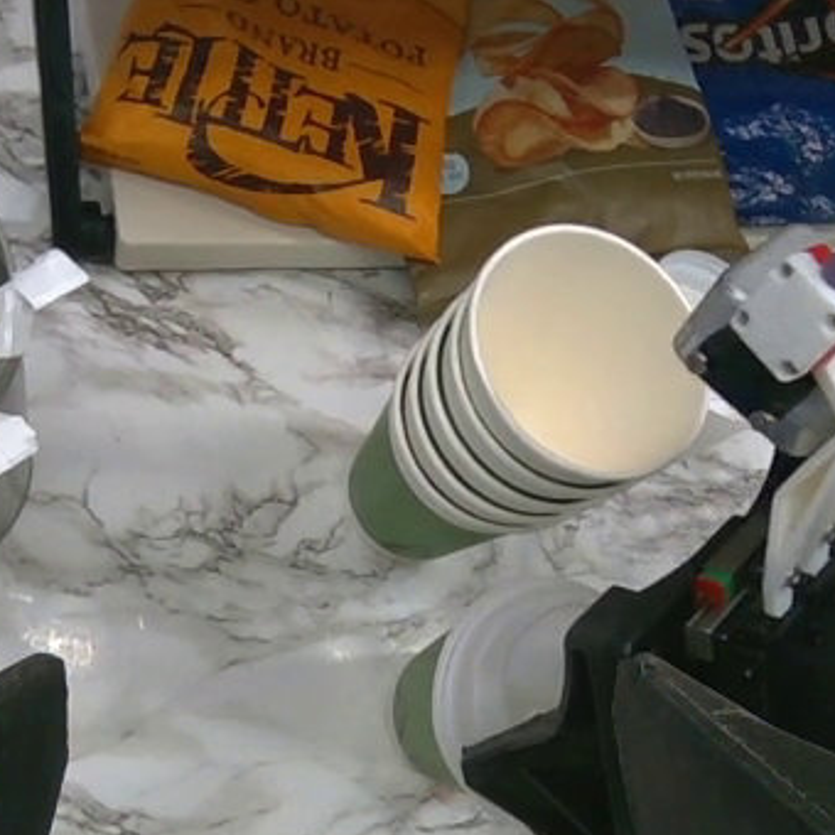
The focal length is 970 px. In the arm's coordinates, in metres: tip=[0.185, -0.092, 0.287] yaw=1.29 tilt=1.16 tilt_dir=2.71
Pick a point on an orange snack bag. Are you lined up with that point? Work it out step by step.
Orange snack bag: pixel (281, 87)
Spot straight below the gripper: (156, 767)
Gap right in the image ≈ 0.030 m
Gap up in the image ≈ 0.290 m
Image right, in the arm's axes = (cos(yaw), sin(yaw)) = (cos(1.29), sin(1.29)) = (0.277, 0.961)
Image up, in the arm's axes = (-sin(yaw), cos(yaw)) = (-0.961, 0.277)
Move = gap right × image right + gap up × image up = 0.030 × (0.277, 0.961) + 0.290 × (-0.961, 0.277) = (-0.270, 0.109) m
Goal = tip + move = (0.185, -0.092) + (-0.270, 0.109) = (-0.085, 0.017) m
Length of the move = √((-0.270)² + 0.109²) = 0.291 m
Lined up (within 0.02 m)? 0.291 ≥ 0.02, so no
